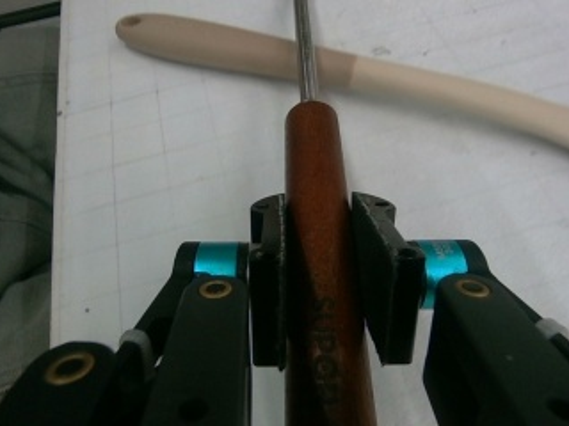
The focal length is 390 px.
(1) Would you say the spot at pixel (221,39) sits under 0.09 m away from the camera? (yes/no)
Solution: no
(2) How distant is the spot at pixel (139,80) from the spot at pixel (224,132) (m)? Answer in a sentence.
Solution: The distance is about 0.060 m.
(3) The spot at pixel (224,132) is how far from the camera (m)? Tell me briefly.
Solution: Approximately 0.175 m.
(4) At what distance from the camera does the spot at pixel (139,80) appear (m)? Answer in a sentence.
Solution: The depth is 0.196 m.
